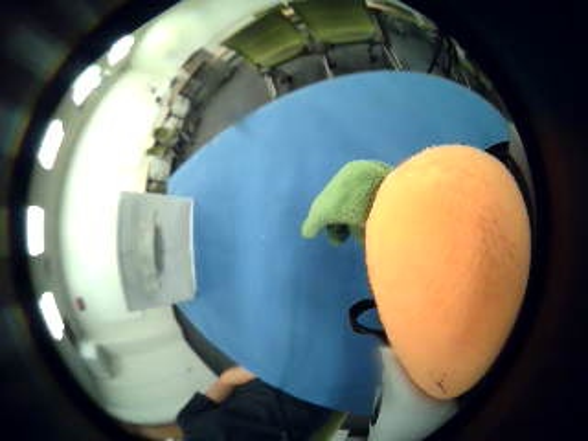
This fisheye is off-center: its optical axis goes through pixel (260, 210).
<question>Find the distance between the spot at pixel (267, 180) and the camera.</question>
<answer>It's roughly 18.2 centimeters from the lens.</answer>
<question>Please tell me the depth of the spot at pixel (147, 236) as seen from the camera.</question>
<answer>Depth: 21.6 centimeters.</answer>
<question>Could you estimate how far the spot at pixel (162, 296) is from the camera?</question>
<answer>The spot at pixel (162, 296) sits about 22.0 centimeters away.</answer>
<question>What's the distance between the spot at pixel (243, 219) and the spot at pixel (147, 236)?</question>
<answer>18.7 centimeters or so.</answer>
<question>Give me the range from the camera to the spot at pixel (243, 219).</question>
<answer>Roughly 20.3 centimeters from the viewpoint.</answer>
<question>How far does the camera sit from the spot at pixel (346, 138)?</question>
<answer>I'd estimate 12.4 centimeters.</answer>
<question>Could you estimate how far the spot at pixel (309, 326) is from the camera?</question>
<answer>Looks like 12.9 centimeters.</answer>
